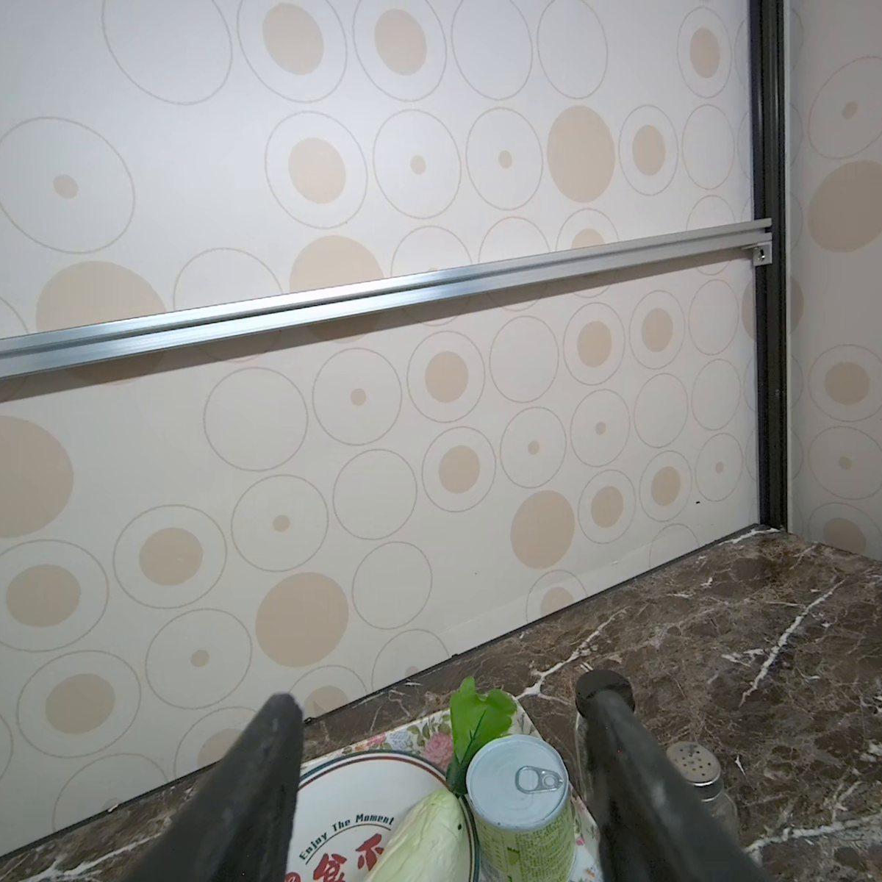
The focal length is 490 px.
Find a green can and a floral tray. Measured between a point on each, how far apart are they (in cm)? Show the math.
Green can: pixel (517, 776), depth ≈ 36.6 cm
Floral tray: pixel (424, 739), depth ≈ 48.7 cm
Gap in the image plane ≈ 8.4 cm
Depth gap = 48.7 - 36.6 = 12.1 cm
Straight-line distance = √(gap in the image plane² + depth gap²) = √(8.4² + 12.1²) = 14.7 cm
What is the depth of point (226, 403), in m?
0.513
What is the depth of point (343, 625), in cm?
59.6
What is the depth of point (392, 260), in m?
0.555
